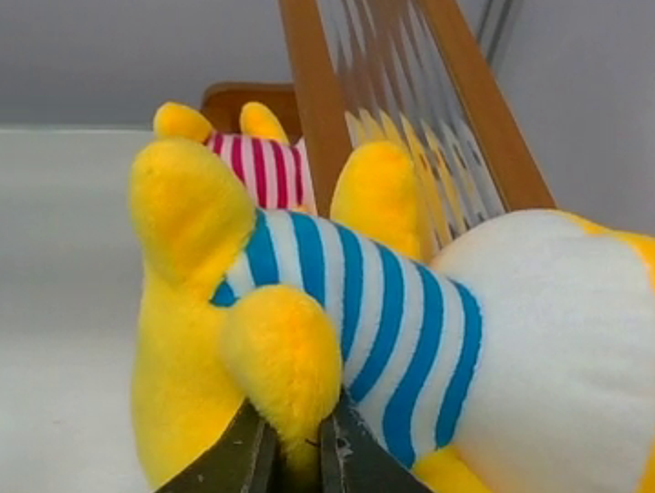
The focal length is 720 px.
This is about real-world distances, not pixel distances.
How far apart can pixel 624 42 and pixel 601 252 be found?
0.498 m

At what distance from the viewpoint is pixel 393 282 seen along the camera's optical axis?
0.162 meters

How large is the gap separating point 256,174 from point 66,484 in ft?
0.878

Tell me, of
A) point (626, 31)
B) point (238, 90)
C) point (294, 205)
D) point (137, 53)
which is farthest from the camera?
point (137, 53)

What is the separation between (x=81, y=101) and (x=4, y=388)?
1.304 ft

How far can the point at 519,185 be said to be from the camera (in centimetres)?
32.3

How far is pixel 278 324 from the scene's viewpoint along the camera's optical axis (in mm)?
124

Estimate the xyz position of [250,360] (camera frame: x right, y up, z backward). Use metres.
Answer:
(-0.013, -0.020, -0.124)

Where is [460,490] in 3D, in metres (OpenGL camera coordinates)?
(0.029, -0.054, -0.154)

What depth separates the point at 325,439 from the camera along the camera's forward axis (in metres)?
0.111

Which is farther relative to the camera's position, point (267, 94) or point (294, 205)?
point (267, 94)

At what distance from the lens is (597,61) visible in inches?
25.26

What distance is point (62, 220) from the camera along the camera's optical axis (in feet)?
2.201

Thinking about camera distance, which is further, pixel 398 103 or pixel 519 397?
pixel 398 103

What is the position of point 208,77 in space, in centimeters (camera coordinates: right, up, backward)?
(-13.5, 19.0, -82.7)

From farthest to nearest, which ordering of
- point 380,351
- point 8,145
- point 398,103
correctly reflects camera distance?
point 8,145 → point 398,103 → point 380,351

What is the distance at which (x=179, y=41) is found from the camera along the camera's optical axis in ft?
2.599

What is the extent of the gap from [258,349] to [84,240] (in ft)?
1.886

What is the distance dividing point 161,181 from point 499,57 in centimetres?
74.6

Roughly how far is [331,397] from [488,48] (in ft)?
2.532

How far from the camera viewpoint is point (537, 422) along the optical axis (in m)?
0.155

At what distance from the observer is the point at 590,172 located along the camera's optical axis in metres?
0.653

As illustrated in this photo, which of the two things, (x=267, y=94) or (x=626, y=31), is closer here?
(x=267, y=94)
